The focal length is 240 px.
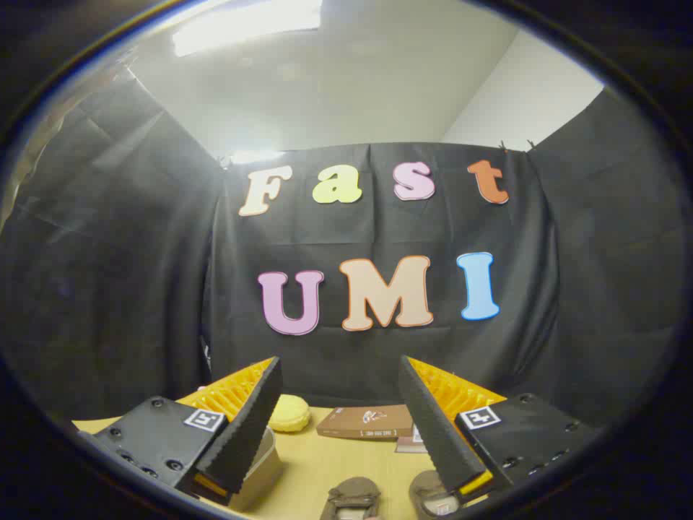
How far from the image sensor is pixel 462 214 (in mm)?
965

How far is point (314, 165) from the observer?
117.9 cm

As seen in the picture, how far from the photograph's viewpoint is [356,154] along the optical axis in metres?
1.149

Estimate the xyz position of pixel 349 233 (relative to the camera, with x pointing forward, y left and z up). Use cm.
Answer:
(103.4, -1.1, 13.3)

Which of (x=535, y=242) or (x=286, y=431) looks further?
(x=535, y=242)

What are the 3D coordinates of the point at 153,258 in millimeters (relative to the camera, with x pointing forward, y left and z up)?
(709, 764, 19)

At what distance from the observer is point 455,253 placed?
36.56 inches

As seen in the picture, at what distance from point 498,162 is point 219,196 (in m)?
1.599

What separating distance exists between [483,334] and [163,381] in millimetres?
1309

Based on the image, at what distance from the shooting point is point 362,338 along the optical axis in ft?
2.976

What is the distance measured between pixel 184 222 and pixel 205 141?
1201 mm

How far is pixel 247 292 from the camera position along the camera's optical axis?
1038mm

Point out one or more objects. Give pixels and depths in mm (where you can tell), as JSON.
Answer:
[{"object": "bright light panel", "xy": [247, 24]}, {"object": "counter", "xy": [325, 463]}, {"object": "black cloth wall", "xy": [110, 289]}, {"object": "flat brown box", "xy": [365, 420], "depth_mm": 520}]

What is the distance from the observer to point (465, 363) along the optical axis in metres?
0.781

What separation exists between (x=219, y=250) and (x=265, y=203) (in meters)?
0.367

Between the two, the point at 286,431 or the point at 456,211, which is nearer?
the point at 286,431

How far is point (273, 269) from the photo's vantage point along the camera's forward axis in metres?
1.054
